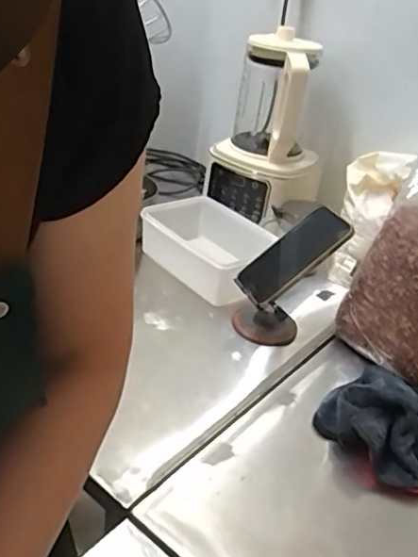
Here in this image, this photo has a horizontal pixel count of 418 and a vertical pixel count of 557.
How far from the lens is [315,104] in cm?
105.4

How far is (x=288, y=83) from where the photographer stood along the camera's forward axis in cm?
88.5

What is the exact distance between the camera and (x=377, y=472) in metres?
0.584

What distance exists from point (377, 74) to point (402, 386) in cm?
59.8

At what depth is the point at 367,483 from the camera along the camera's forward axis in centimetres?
58.3

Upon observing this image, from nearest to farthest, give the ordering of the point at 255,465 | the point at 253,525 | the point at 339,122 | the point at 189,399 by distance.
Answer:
the point at 253,525 < the point at 255,465 < the point at 189,399 < the point at 339,122

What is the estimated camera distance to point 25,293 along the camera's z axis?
0.849 ft

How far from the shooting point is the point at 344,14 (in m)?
0.981

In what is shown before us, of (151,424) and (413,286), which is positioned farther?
(413,286)

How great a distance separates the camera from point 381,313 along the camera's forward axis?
71.7cm

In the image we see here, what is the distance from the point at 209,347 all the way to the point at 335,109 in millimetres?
552

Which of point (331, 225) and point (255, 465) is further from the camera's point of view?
point (331, 225)

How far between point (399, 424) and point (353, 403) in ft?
0.173

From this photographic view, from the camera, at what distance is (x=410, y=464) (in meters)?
0.589

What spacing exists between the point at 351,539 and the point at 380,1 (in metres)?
0.834

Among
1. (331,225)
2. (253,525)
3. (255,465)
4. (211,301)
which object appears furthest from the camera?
(211,301)

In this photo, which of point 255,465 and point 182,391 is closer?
point 255,465

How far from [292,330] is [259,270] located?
10.5 cm

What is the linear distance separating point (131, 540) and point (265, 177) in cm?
63.8

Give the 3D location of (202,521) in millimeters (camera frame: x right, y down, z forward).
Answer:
(-6, 225, 506)

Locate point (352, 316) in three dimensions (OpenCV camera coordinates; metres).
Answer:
(0.195, 0.051, 0.750)

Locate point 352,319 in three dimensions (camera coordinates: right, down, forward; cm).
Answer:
(19.5, 5.6, 74.9)

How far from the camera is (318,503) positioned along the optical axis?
550 millimetres
